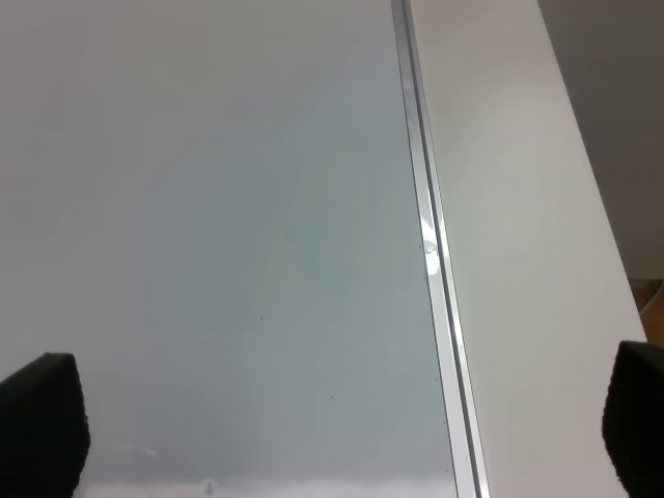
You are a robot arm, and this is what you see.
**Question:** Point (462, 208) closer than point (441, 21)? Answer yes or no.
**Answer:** Yes

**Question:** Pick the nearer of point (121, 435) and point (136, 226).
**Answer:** Point (121, 435)

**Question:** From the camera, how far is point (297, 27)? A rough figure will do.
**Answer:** 0.58 meters

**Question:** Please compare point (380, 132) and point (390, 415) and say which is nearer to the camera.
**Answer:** Point (390, 415)

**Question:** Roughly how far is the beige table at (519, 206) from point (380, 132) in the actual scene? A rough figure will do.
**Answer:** 0.12 meters

